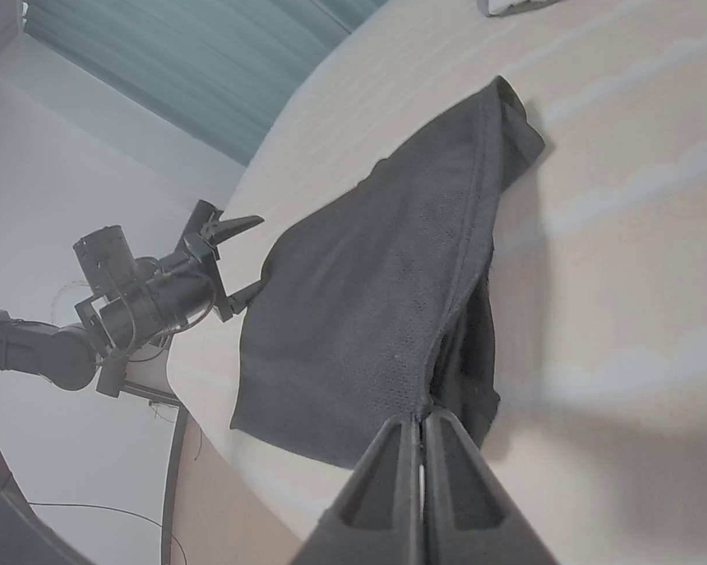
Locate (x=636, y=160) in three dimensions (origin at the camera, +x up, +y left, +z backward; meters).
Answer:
(0.055, -0.126, -0.091)

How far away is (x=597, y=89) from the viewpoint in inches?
4.53

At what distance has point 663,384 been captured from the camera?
0.065m

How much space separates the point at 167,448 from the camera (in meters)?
2.208

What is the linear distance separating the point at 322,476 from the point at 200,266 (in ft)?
0.837

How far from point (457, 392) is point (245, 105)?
237.7 centimetres

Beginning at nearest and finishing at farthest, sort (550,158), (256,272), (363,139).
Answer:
(550,158) < (363,139) < (256,272)

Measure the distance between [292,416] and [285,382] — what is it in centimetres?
2.9

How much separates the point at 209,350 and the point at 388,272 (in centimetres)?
48.2

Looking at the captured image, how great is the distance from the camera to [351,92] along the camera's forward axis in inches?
19.78

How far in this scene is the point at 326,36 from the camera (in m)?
1.346

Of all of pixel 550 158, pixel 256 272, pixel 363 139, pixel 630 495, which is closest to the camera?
pixel 630 495

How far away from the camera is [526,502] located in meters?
0.088

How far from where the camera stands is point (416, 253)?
0.540ft

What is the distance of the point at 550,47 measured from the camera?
0.502 ft

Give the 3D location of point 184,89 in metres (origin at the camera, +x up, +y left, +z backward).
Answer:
(1.359, 1.303, -1.851)

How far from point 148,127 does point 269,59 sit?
1.283 m

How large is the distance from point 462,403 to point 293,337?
0.166 m

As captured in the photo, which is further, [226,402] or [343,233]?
[226,402]

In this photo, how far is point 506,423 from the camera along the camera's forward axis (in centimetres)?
10.8

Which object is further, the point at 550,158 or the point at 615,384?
the point at 550,158

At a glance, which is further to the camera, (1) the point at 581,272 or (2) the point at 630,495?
(1) the point at 581,272

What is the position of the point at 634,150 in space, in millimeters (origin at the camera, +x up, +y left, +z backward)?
(60, -128, -92)
